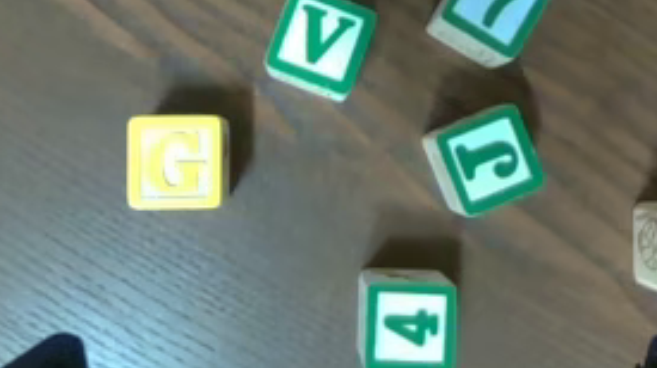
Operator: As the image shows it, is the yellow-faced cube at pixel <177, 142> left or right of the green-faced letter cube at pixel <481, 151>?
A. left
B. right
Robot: A
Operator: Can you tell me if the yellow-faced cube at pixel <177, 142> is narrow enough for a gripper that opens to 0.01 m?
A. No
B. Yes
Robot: A
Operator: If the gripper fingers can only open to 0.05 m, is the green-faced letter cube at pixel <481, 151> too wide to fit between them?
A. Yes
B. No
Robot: B
